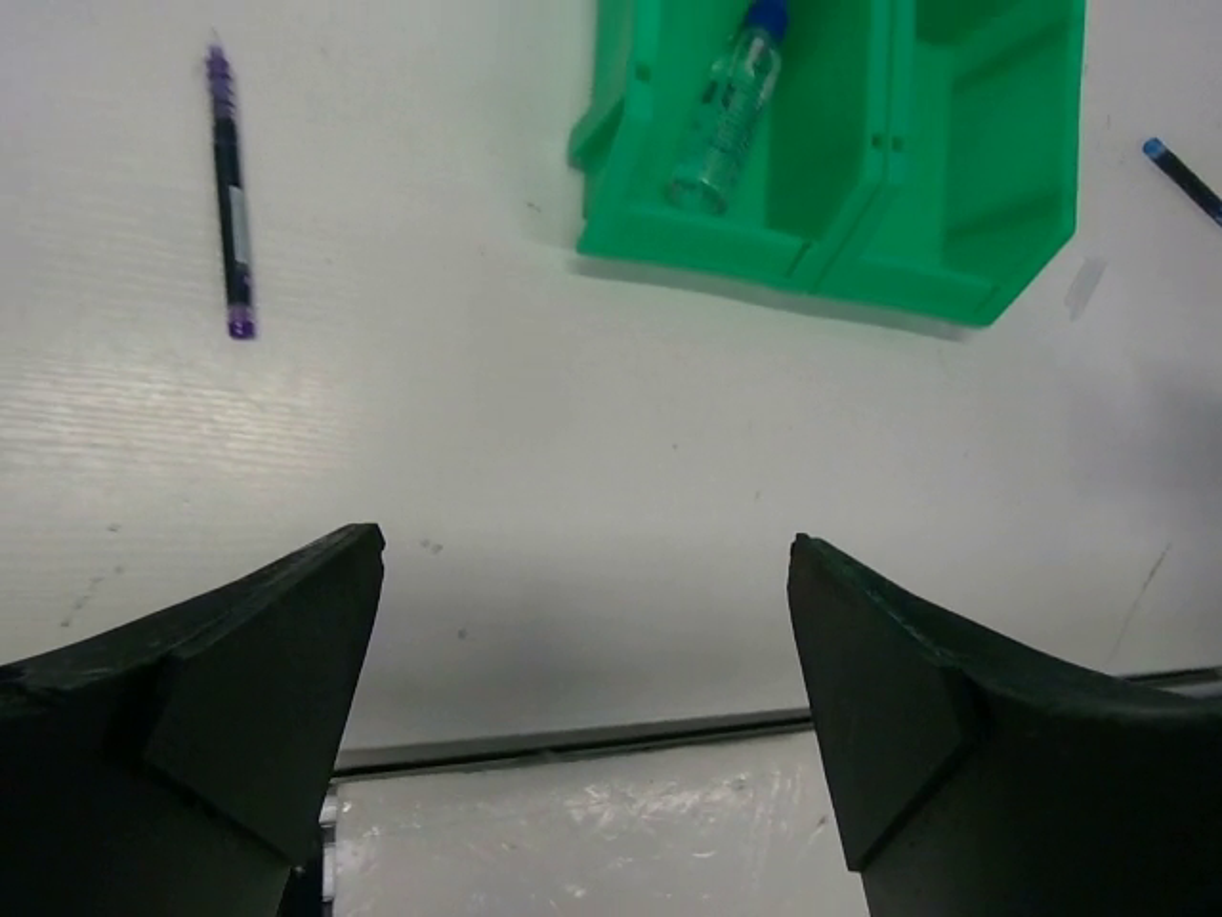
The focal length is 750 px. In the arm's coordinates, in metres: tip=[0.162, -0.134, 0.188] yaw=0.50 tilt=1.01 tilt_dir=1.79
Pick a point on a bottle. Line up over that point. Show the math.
Bottle: at (739, 86)
Spot straight below the gripper: (421, 530)
Offset right in the image ≈ 0.138 m
Offset up in the image ≈ 0.214 m
Image right, in the arm's axes = (cos(yaw), sin(yaw)) = (cos(0.50), sin(0.50)) = (0.878, 0.479)
Image up, in the arm's axes = (-sin(yaw), cos(yaw)) = (-0.479, 0.878)
Move = offset right × image right + offset up × image up = 0.138 × (0.878, 0.479) + 0.214 × (-0.479, 0.878) = (0.019, 0.254) m
Goal = tip + move = (0.162, -0.134) + (0.019, 0.254) = (0.181, 0.120) m
Length of the move = √(0.019² + 0.254²) = 0.255 m
Lined up already (within 0.02 m)? 0.255 ≥ 0.02, so no
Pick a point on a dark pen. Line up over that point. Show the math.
Dark pen: at (226, 153)
Spot straight below the gripper: (421, 530)
Offset right in the image ≈ -0.081 m
Offset up in the image ≈ 0.147 m
Image right, in the arm's axes = (cos(yaw), sin(yaw)) = (cos(0.50), sin(0.50)) = (0.878, 0.479)
Image up, in the arm's axes = (-sin(yaw), cos(yaw)) = (-0.479, 0.878)
Move = offset right × image right + offset up × image up = -0.081 × (0.878, 0.479) + 0.147 × (-0.479, 0.878) = (-0.142, 0.090) m
Goal = tip + move = (0.162, -0.134) + (-0.142, 0.090) = (0.020, -0.044) m
Length of the move = √((-0.142)² + 0.090²) = 0.168 m
Lined up already (within 0.02 m)? 0.168 ≥ 0.02, so no
